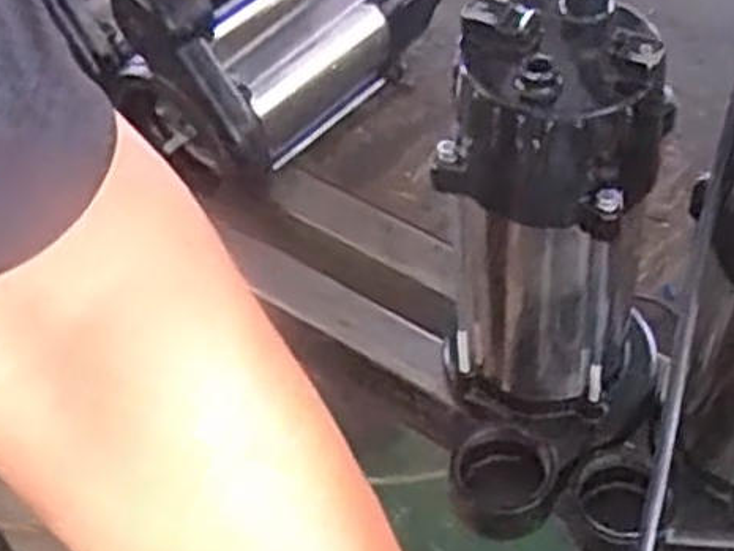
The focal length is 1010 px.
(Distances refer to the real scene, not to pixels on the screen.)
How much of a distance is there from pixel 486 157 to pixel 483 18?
56 millimetres

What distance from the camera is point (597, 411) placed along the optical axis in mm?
532

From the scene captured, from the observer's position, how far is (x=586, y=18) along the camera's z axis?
0.43 meters

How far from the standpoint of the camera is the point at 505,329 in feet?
1.66

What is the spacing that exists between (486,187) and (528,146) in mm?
33

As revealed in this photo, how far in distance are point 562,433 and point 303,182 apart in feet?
0.91

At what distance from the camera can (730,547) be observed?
0.48m

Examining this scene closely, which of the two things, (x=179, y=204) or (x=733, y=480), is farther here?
(x=733, y=480)

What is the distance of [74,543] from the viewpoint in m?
0.31

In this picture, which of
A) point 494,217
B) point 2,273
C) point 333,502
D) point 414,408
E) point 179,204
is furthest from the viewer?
point 414,408

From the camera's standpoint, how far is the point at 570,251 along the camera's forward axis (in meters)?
0.45

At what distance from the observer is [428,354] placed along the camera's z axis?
61.1 centimetres

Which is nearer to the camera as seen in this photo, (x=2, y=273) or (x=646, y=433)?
(x=2, y=273)

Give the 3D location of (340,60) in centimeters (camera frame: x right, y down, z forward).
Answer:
(-1.8, -15.9, 77.1)

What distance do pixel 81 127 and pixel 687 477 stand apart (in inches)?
14.24

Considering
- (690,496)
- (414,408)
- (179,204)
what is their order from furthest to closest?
(414,408)
(690,496)
(179,204)

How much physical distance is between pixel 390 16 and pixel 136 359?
53.8cm

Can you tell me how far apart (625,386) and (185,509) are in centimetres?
31.6

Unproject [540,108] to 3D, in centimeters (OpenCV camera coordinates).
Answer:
(7.0, -6.7, 40.5)

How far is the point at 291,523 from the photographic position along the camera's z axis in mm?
312

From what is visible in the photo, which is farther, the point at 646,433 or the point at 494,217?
the point at 646,433

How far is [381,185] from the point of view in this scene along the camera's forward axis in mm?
712

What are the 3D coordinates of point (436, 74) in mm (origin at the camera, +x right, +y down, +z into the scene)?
(55, -154, 792)
